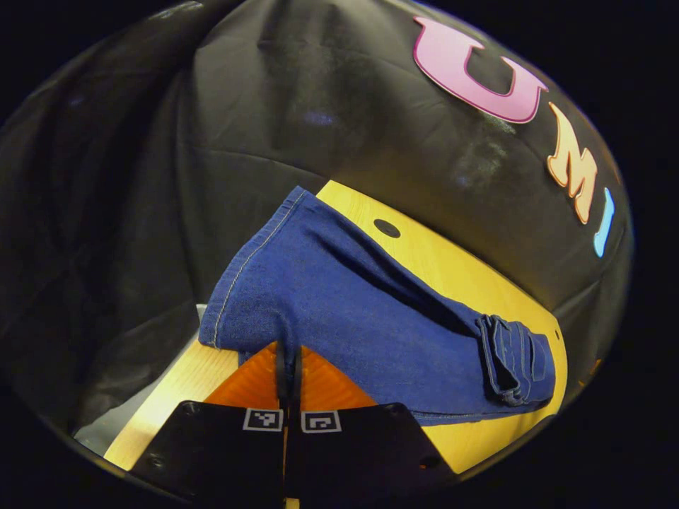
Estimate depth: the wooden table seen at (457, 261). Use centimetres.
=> About 44.5 centimetres from the camera.
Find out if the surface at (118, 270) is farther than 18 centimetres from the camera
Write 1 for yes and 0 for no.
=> 1
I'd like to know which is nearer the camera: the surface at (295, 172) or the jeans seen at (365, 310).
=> Closer: the jeans seen at (365, 310)
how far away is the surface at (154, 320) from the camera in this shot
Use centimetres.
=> 51.7 centimetres from the camera.
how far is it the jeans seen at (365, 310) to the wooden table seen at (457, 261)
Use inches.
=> Roughly 13.2 inches.
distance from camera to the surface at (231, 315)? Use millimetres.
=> Its depth is about 142 millimetres.
